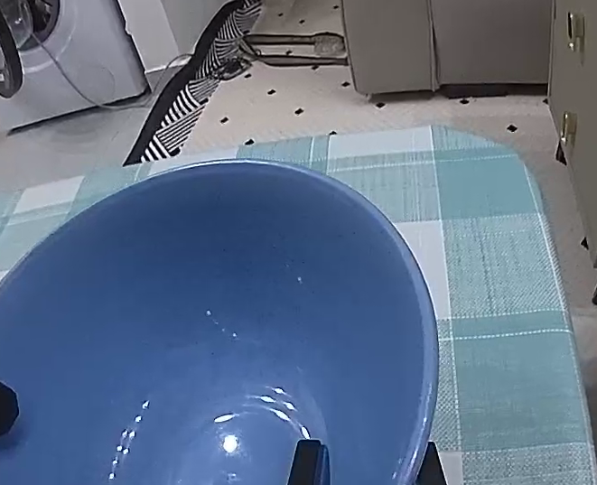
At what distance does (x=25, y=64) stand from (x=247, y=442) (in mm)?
1703

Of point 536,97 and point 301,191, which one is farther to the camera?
point 536,97

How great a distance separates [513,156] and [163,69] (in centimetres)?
139.6

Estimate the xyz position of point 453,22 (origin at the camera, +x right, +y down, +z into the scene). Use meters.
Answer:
(0.311, -0.473, 1.071)

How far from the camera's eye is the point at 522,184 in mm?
343

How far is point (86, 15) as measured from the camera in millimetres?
1418

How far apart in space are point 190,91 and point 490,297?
139.3 centimetres

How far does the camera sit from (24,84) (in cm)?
158.8

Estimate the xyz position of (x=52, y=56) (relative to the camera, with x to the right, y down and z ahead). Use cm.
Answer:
(-75.4, -58.5, 151.0)

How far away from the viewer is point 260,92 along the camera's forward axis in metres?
1.45

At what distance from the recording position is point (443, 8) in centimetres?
105.4

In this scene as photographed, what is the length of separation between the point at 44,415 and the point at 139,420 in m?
0.04

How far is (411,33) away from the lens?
112.4 centimetres

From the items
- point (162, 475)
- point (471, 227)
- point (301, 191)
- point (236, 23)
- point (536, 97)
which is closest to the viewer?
point (301, 191)

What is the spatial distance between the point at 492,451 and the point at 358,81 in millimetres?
1125

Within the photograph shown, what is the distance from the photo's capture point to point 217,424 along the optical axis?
0.20 m

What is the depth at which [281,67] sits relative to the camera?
5.030 feet

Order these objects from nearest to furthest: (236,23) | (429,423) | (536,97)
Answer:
(429,423)
(536,97)
(236,23)

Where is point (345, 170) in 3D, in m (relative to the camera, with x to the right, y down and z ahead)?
(0.033, -0.052, 0.392)

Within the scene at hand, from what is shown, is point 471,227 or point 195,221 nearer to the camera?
point 195,221

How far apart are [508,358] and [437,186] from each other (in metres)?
0.14

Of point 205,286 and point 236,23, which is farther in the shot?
point 236,23

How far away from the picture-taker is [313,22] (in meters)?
1.72
